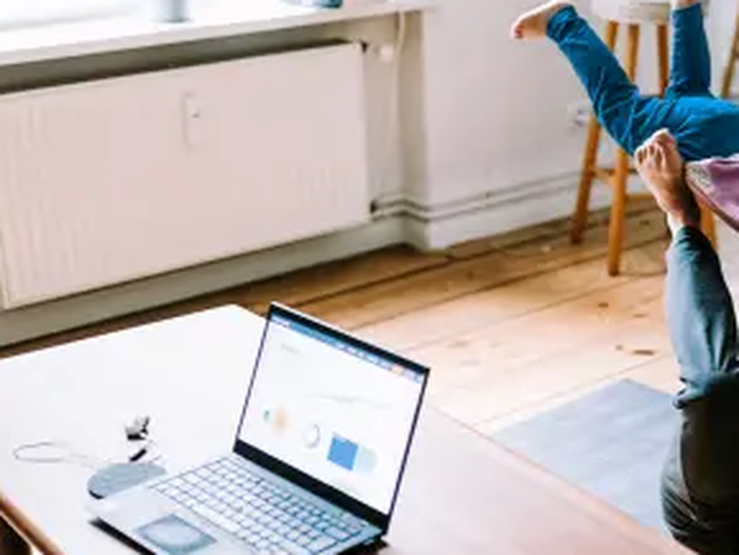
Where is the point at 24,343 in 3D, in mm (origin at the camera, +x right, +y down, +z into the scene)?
(-766, 153, 4324)

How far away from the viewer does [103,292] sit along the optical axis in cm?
445

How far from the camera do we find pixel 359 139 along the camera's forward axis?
470 cm

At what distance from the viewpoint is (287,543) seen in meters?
2.09

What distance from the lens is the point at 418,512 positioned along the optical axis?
7.11ft

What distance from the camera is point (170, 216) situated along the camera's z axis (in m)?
4.38

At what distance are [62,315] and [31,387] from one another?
1.79 m

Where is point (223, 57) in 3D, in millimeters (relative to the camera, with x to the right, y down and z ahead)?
(-330, -530, 4473)

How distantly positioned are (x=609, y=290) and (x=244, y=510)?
252 centimetres

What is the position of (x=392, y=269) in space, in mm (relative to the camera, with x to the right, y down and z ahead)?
(78, -20, 4820)

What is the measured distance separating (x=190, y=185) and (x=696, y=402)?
2.25m

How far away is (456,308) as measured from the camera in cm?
449

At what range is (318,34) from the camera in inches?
185

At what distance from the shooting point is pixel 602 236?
199 inches

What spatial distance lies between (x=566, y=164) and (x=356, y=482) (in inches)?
125

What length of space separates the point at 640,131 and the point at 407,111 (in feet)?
5.63

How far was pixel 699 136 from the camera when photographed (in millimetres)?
3141
